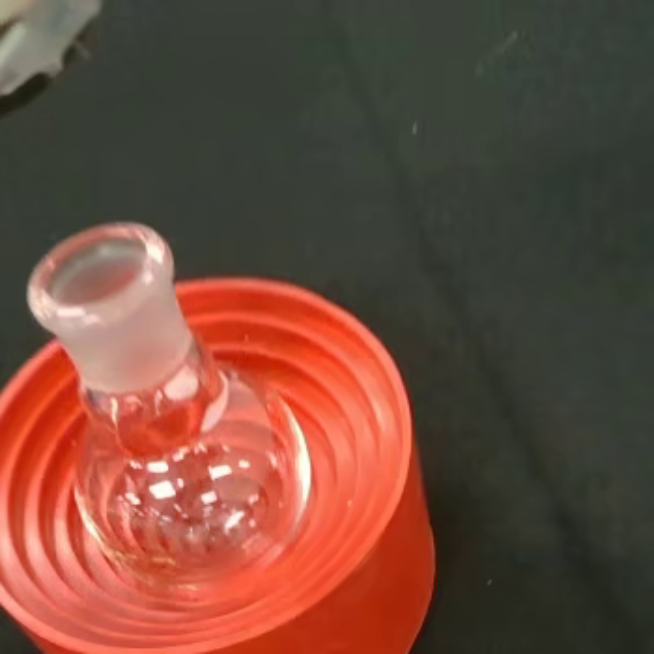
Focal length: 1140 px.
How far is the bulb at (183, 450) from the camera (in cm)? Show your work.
True size ≈ 7.4 cm
Endpoints: (114, 224), (222, 574)
Size in pixels = √((222 − 114)² + (574 − 224)²) = 366 px
Distance = focal length × true size ÷ size in pixels = 1140 × 7.4 ÷ 366 = 23.0 cm
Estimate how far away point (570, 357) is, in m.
0.280
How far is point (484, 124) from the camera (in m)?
0.329
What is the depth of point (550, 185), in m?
0.311
